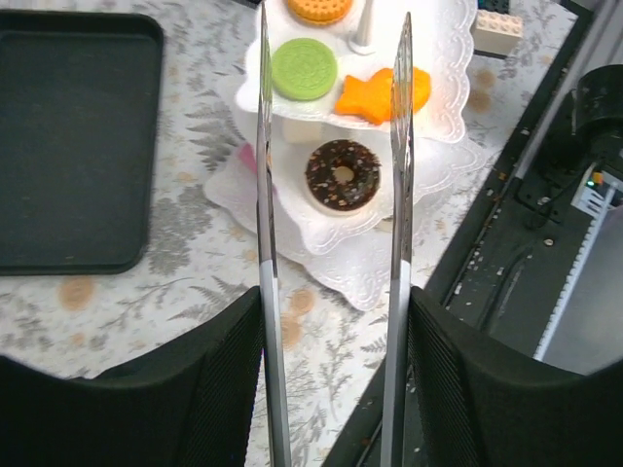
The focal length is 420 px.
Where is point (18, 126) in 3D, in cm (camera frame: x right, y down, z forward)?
(-36.0, -13.2, 54.5)

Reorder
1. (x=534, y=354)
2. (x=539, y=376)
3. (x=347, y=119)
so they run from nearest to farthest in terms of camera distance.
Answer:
(x=539, y=376) → (x=347, y=119) → (x=534, y=354)

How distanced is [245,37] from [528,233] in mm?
463

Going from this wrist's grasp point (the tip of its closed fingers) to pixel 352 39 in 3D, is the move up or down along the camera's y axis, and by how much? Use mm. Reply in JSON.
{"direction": "up", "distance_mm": 155}

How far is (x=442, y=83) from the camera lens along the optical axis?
27.5 centimetres

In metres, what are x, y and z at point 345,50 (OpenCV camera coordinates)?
(0.024, -0.126, 0.288)

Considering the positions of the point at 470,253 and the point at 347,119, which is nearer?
the point at 347,119

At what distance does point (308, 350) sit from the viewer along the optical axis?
18.87 inches

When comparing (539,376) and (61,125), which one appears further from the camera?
(61,125)

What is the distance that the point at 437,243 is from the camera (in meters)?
0.52

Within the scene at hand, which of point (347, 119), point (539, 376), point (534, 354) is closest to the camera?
point (539, 376)

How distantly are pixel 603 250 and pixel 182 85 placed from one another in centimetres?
59.5

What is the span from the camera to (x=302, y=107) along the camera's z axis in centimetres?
27.2

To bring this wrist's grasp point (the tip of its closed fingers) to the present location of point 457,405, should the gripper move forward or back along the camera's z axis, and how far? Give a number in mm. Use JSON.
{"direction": "back", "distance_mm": 72}

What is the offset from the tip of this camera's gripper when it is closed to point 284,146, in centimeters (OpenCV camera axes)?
(-3.3, -9.9, 23.5)

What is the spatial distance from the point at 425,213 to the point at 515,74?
10.33 inches

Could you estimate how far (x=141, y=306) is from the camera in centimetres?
49.0

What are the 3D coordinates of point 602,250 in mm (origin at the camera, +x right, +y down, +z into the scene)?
(381, 22, 516)

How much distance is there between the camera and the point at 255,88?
0.27m

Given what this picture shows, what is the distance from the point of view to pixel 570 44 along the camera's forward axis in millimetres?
605

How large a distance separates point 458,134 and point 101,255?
1.393ft

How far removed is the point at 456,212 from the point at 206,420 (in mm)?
500

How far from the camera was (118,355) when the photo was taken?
47.6 centimetres

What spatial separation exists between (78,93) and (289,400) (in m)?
0.47

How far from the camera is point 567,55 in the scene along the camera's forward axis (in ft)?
1.97

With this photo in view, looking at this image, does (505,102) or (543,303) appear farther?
(505,102)

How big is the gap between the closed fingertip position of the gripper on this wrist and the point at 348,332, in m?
0.35
